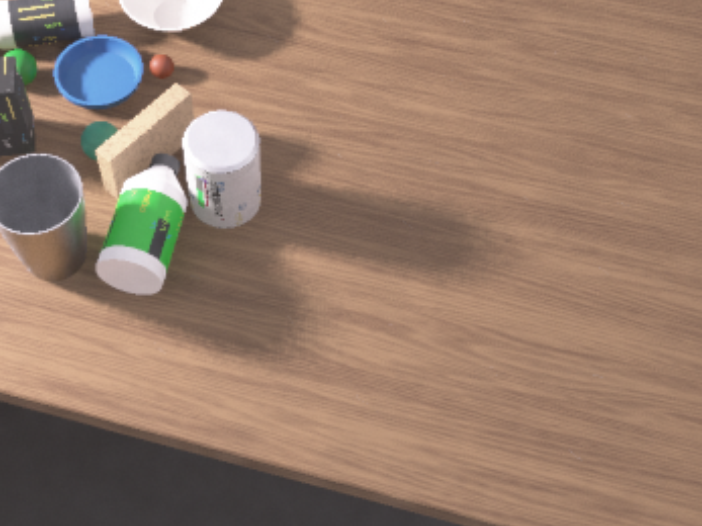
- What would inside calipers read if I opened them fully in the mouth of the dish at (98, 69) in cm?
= 9.0
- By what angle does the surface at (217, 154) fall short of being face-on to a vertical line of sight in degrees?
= 0
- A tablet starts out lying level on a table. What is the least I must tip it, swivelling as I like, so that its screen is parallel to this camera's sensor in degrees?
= 30
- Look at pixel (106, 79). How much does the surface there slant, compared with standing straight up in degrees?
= 90
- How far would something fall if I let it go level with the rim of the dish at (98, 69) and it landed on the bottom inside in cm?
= 1.6
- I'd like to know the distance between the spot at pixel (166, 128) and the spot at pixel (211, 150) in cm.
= 10.5
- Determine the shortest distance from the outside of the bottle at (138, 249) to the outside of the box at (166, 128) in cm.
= 0.7
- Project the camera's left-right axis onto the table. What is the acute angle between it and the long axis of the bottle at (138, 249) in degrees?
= 80
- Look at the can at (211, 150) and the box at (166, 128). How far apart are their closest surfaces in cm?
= 4.5
